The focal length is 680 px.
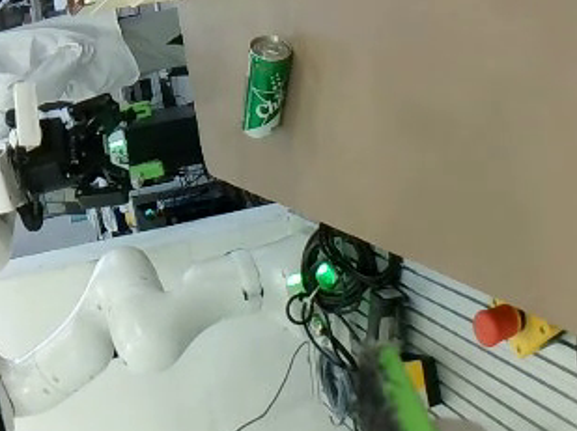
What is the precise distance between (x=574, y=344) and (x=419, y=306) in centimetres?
32.4

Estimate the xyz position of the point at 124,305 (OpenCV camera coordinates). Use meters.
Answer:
(-0.253, 0.141, 1.028)

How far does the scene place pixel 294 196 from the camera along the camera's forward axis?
0.926 metres

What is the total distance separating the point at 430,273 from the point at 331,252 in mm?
211

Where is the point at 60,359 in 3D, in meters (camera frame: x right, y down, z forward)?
(-0.351, 0.228, 1.003)

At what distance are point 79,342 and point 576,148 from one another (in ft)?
2.681

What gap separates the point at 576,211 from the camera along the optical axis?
450 millimetres

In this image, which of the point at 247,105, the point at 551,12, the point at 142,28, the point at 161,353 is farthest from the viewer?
the point at 142,28

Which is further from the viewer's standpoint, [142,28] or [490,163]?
[142,28]

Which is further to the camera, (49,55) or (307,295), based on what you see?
(49,55)

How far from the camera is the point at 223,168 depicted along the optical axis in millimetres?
1213

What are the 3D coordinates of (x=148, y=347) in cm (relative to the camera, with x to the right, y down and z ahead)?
(-21.4, 20.8, 102.6)

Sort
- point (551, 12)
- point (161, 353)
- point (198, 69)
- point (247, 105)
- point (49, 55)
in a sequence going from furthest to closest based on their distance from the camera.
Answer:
point (49, 55)
point (198, 69)
point (161, 353)
point (247, 105)
point (551, 12)

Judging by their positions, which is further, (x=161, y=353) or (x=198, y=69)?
(x=198, y=69)

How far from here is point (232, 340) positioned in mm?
1861

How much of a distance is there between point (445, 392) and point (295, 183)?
1.185ft

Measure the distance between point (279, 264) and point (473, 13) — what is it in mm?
708

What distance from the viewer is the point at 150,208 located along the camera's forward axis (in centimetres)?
284.5

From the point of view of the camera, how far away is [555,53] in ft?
1.417

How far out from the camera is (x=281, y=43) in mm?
837

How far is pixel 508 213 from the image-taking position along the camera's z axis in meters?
0.520

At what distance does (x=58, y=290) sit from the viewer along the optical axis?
171.2 centimetres

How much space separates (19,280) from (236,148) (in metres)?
0.888
